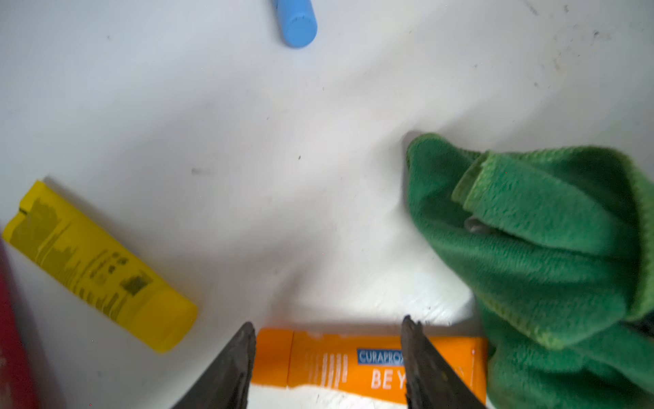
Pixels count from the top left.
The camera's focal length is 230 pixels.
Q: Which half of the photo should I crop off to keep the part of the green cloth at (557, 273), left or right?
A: left
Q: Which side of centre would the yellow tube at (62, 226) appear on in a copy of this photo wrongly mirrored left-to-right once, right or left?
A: right
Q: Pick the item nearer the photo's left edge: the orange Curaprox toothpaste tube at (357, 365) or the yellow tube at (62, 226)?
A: the yellow tube
